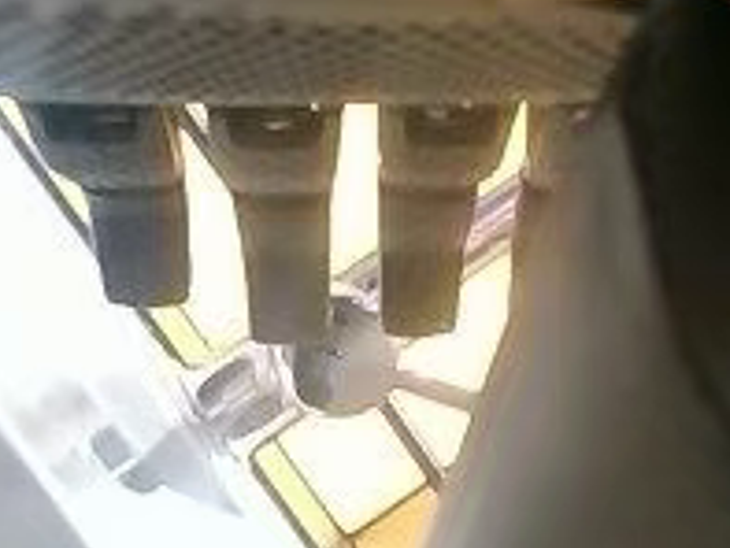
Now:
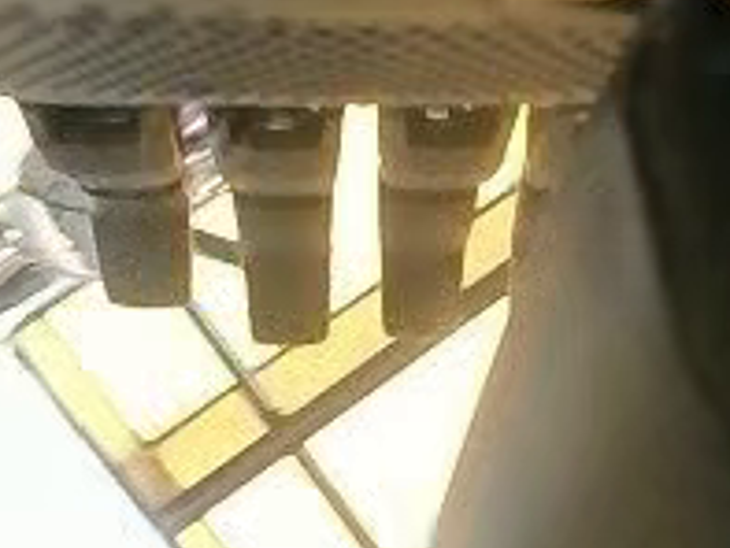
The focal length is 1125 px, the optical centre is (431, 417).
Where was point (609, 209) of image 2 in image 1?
on the gripper
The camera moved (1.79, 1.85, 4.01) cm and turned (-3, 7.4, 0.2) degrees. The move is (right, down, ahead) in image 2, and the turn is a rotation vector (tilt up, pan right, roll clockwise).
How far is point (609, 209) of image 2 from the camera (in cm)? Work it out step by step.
Match in image 1: it moves with the camera, so can't triangulate
Estimated depth ≈ 5.3 cm
